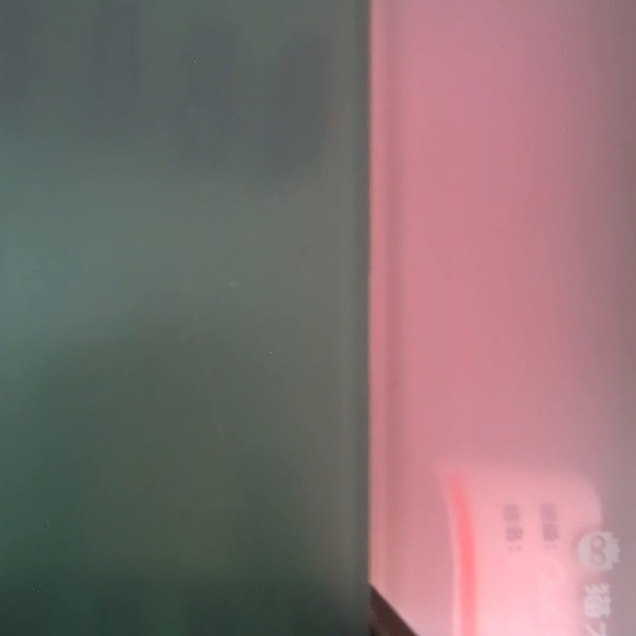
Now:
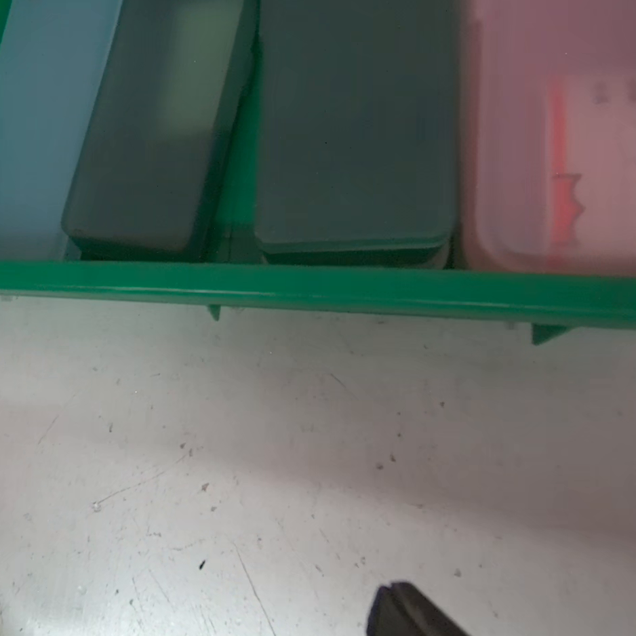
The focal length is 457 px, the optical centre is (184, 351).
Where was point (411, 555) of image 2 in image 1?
out of view
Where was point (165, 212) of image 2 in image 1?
out of view
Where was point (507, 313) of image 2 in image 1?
out of view
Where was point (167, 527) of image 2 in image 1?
out of view
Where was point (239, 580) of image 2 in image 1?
out of view
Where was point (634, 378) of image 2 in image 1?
out of view
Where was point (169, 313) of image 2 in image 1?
out of view
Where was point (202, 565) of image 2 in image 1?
out of view
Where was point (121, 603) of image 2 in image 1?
out of view
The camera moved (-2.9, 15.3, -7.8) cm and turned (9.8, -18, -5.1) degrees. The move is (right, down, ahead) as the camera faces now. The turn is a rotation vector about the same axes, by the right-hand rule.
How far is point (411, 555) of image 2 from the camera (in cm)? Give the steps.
In image 1: out of view, so can't triangulate
Depth by eye ≈ 18.7 cm
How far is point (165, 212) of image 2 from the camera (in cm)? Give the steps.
In image 1: out of view, so can't triangulate
Depth by eye ≈ 21.4 cm
